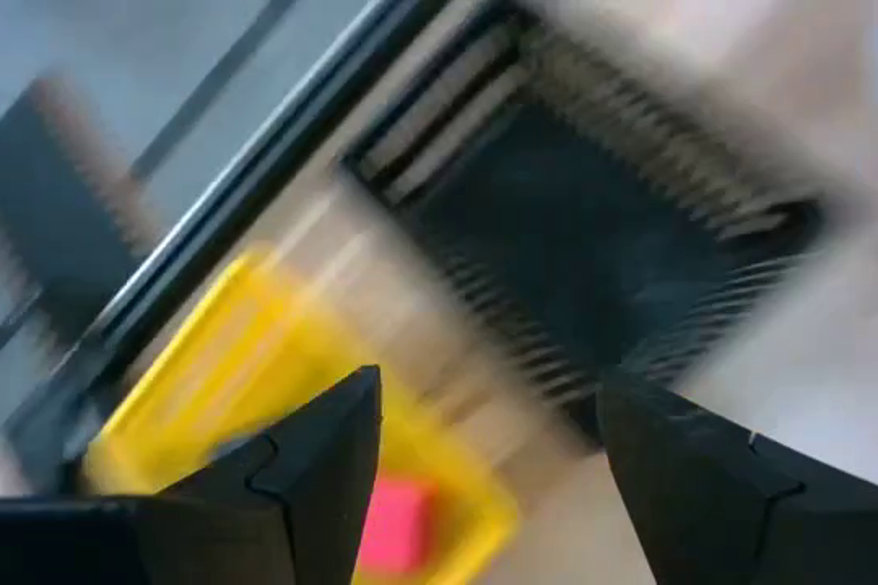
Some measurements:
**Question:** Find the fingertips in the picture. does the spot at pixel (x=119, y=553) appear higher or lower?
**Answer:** Lower.

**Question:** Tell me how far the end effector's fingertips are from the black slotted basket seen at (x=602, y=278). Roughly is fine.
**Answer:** 0.14 m.

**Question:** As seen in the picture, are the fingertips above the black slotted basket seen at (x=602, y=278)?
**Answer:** No.

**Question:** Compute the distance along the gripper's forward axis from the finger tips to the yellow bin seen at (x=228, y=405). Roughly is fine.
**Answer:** 0.14 m.

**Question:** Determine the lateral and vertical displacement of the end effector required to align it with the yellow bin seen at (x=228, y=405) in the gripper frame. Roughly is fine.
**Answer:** 0.12 m to the left, 0.09 m down.

